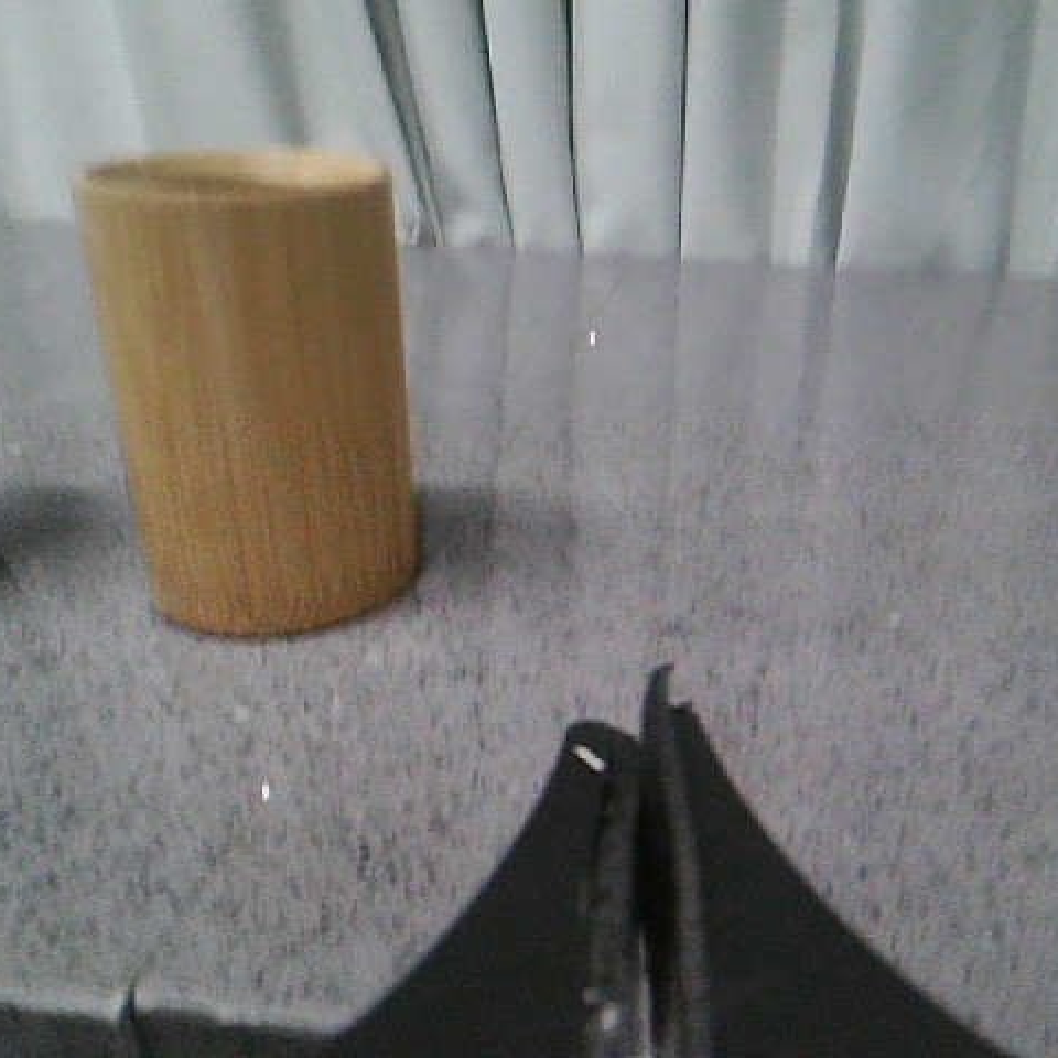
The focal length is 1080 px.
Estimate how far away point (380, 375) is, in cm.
30.1
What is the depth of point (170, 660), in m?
0.301
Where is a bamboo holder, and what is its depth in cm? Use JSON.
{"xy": [241, 265], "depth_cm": 26.6}
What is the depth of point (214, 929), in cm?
21.8
